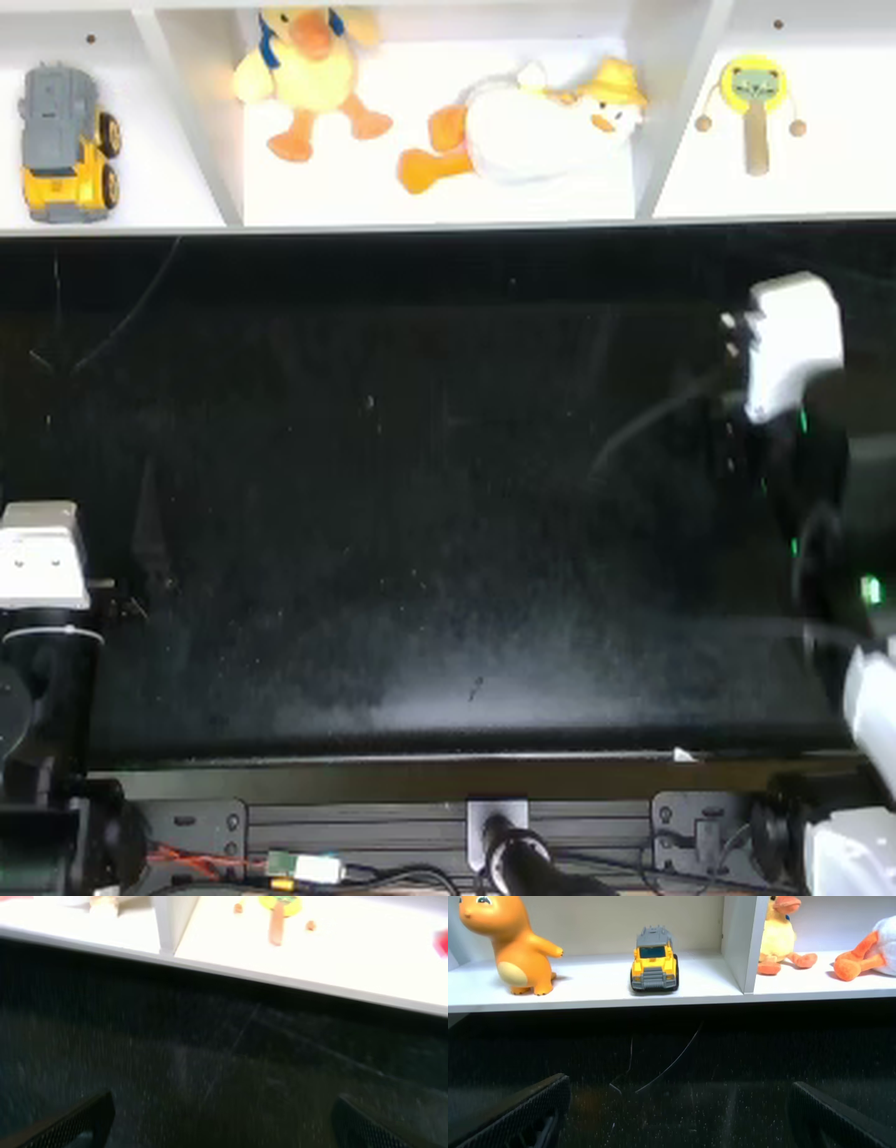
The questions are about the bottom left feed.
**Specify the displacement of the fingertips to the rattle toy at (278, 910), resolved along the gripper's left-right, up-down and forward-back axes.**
Right: 5.1 centimetres / up: 6.6 centimetres / forward: 18.1 centimetres.

